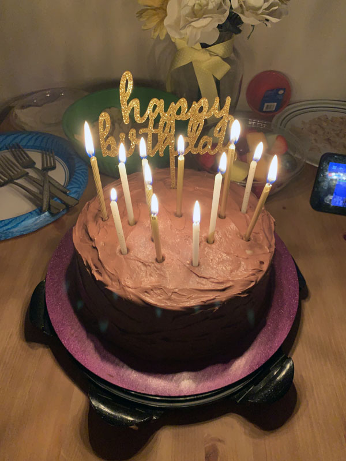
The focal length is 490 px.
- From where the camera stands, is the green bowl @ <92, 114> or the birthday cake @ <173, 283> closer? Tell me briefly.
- The birthday cake, by the look of it.
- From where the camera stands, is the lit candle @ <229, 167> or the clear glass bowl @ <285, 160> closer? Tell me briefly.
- The lit candle, by the look of it.
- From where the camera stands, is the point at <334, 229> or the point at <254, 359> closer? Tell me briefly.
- The point at <254, 359>, by the look of it.
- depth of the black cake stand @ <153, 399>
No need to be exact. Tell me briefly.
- 57 cm from the camera.
